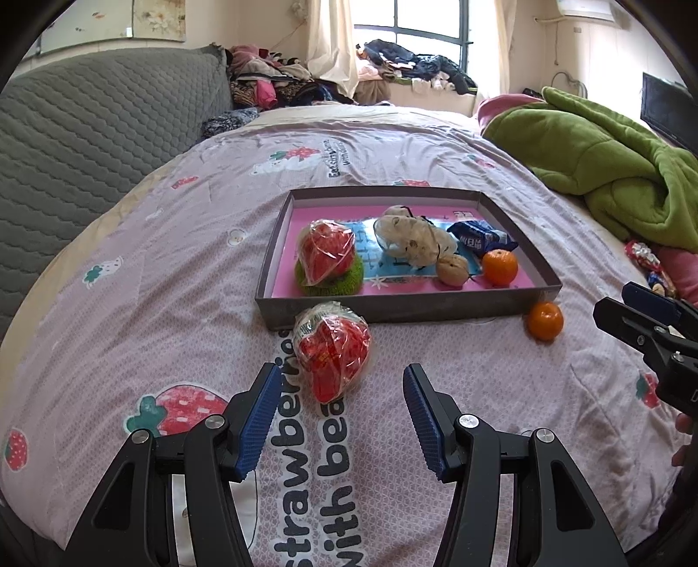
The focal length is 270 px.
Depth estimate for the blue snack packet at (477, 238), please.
about 11 inches
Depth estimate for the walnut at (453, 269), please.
about 9 inches
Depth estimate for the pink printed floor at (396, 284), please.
about 10 inches
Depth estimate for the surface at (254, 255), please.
about 12 inches
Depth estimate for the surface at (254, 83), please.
about 50 inches
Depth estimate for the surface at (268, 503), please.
about 5 inches
